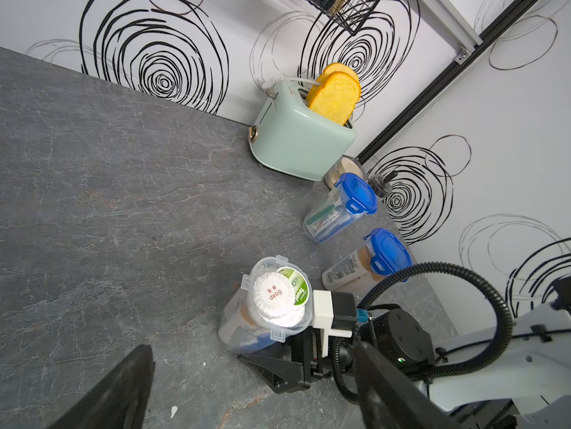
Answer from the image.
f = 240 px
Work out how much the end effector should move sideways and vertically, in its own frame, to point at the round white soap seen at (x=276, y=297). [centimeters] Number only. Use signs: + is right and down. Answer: (+2.6, +9.5)
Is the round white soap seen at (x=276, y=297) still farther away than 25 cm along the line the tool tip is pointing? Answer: no
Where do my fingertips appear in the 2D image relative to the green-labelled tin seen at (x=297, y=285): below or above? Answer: below
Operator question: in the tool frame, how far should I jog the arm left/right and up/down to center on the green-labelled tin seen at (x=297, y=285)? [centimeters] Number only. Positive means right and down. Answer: (+5.0, +9.2)
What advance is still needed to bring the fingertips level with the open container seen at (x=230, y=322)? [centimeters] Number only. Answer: 15.1
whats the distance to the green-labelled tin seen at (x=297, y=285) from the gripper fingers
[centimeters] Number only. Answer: 17.5
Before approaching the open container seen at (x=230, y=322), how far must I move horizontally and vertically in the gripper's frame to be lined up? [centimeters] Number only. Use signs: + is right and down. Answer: (-2.7, +15.9)
